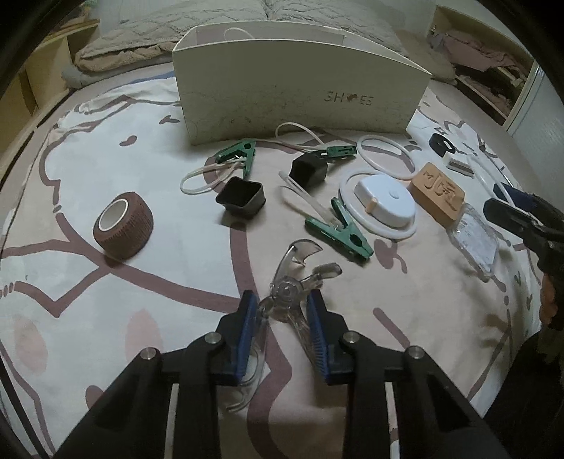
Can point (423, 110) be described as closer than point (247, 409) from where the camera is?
No

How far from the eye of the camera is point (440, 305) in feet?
0.42

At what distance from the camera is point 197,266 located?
0.433 ft

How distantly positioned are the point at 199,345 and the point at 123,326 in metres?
0.08

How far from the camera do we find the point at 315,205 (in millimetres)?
155

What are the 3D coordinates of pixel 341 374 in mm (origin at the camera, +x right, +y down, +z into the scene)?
(21, 44, 60)

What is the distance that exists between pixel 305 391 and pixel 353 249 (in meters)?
0.09

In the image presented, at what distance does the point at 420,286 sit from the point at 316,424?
4.72 inches

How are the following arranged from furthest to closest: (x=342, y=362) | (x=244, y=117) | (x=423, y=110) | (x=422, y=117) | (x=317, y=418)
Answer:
1. (x=423, y=110)
2. (x=422, y=117)
3. (x=244, y=117)
4. (x=317, y=418)
5. (x=342, y=362)

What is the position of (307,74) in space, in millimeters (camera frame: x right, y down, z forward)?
(27, -162, 163)

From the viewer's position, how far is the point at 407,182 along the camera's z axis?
0.20 m

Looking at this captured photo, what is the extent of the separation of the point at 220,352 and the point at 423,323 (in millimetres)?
136

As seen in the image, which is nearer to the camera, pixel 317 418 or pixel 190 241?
pixel 317 418

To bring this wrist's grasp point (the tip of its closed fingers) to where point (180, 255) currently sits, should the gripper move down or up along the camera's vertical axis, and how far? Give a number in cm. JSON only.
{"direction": "up", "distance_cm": 2.6}

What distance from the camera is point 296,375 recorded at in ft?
0.34

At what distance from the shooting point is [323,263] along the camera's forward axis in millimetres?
141

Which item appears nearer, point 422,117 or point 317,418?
point 317,418

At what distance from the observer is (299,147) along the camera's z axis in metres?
0.20

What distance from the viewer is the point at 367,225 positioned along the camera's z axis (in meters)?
0.16

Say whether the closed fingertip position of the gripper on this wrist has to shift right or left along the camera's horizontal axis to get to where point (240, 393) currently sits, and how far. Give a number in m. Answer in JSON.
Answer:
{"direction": "left", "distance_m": 0.021}

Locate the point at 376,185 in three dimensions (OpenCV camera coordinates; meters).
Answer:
(0.082, -0.048, 0.168)

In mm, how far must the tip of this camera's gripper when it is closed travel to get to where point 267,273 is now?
17

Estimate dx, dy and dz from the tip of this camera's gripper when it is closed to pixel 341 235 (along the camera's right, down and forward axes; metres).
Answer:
(0.042, -0.039, 0.012)

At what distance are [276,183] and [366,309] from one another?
0.12 meters

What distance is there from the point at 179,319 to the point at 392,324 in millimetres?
134

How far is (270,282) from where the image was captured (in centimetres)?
13.1

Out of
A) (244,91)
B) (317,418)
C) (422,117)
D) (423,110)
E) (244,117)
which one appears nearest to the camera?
(317,418)
